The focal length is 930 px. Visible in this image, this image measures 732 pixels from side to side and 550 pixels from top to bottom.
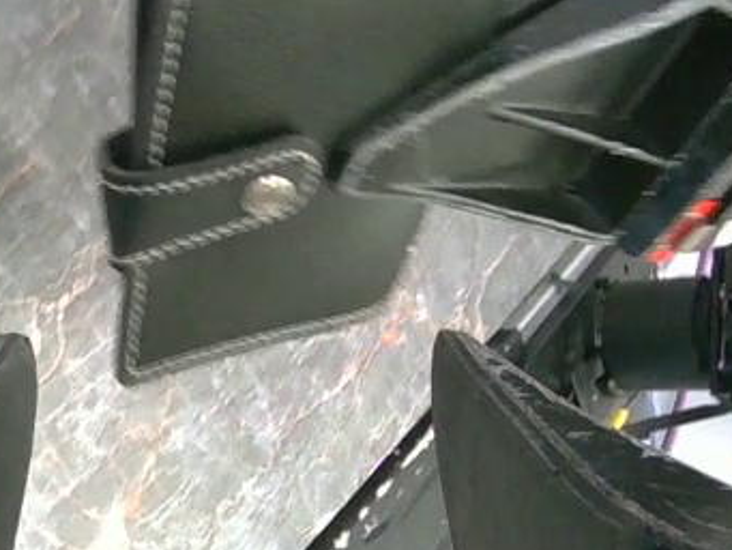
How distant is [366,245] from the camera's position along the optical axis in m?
0.204

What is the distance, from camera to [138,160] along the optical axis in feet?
0.519

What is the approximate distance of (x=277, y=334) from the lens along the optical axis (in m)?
0.210

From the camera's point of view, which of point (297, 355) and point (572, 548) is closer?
point (572, 548)

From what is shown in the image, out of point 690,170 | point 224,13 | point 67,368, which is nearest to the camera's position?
point 224,13

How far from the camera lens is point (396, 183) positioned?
19.4 centimetres

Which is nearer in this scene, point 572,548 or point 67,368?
point 572,548

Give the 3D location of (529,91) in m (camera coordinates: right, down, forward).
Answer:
(0.033, -0.038, 0.196)

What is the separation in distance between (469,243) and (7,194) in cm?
25.7

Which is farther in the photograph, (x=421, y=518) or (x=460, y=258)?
(x=460, y=258)

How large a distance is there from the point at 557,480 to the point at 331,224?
4.24 inches

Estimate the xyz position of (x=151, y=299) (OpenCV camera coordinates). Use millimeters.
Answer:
(-43, 5, 180)

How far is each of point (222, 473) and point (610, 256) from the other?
0.325 meters

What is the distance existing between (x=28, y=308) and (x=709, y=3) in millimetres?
194

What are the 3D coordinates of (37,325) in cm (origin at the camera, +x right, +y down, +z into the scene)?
(-9.8, 1.5, 26.7)

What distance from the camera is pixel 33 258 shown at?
26.8 centimetres

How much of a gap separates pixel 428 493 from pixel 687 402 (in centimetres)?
26.1

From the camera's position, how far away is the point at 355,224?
198 mm

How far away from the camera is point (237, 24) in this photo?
149mm

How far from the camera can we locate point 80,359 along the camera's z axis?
10.98 inches

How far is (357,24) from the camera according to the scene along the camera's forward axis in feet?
0.533

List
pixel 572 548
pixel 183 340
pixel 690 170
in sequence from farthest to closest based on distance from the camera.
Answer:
1. pixel 690 170
2. pixel 183 340
3. pixel 572 548

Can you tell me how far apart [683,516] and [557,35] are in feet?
0.416
